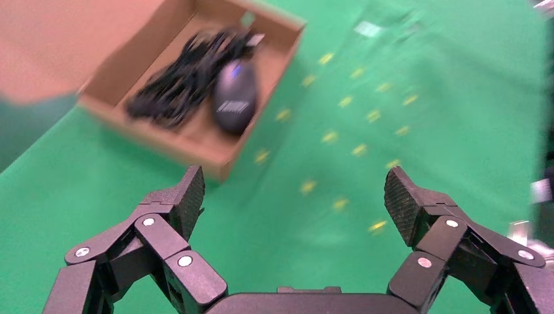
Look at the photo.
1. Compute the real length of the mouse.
~8.9 cm
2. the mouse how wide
~5.1 cm
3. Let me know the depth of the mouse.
~32.9 cm
